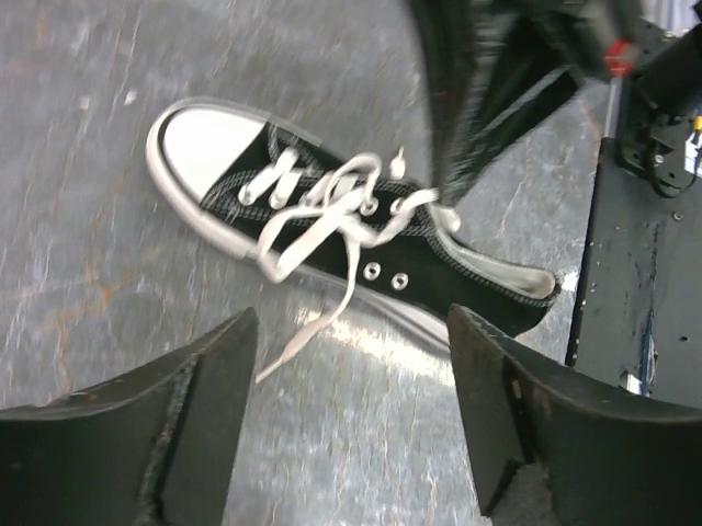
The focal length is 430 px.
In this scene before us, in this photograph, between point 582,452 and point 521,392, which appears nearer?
point 582,452

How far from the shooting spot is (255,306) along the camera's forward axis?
26.4 cm

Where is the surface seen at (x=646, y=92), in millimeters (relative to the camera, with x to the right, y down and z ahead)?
(276, -164, 406)

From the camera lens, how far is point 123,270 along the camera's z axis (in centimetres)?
25.0

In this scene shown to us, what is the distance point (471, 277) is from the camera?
0.817 feet

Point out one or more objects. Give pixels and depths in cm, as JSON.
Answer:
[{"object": "shoe", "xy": [361, 248], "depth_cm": 24.8}]

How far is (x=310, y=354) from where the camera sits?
10.40 inches

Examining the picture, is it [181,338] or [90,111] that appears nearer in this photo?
[181,338]

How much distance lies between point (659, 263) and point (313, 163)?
0.30 meters

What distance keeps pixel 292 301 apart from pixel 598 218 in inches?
10.56

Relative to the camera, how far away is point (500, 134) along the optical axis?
0.635 ft

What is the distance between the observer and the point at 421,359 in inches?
11.11

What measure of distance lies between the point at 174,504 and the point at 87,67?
0.994 ft

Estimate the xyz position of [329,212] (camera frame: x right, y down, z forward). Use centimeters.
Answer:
(-1.5, -2.8, 23.2)

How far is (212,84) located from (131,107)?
0.186 feet

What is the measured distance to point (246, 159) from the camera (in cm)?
24.5

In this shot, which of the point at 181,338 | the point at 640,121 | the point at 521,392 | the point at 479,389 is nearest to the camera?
the point at 521,392

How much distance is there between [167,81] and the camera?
0.29 metres
